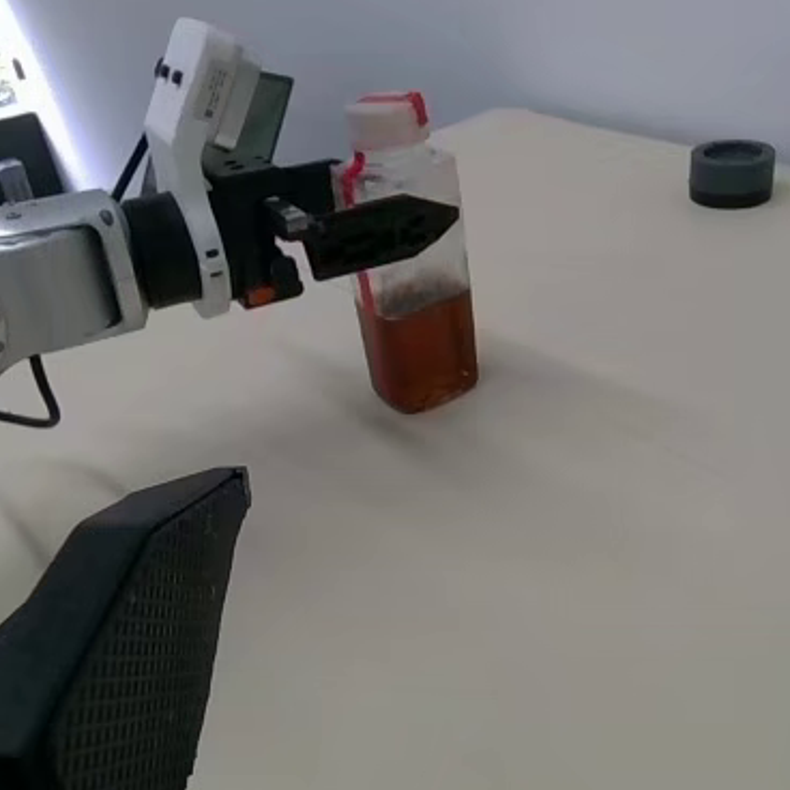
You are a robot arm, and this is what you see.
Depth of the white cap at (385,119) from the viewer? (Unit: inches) Around 14.1 in
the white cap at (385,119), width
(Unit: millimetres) Around 23 mm
